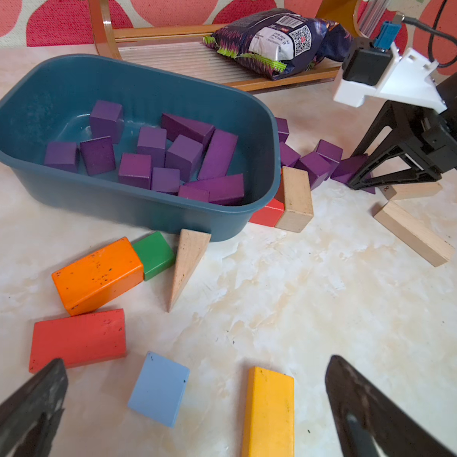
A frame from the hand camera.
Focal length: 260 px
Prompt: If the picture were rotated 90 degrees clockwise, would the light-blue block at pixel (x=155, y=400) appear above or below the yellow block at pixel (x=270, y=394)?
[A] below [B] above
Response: [B]

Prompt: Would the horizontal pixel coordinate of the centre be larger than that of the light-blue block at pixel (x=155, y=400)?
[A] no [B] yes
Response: [B]

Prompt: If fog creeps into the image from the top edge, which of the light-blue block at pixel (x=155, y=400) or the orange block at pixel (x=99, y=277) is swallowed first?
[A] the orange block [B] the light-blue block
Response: [A]

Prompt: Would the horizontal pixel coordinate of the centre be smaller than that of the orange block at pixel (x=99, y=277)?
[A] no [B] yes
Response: [A]

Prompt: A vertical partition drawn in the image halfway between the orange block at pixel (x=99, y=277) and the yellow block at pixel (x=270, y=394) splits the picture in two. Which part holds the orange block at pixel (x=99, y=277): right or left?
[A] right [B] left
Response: [B]

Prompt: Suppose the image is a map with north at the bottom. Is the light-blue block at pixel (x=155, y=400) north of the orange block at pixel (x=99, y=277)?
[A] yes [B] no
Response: [A]

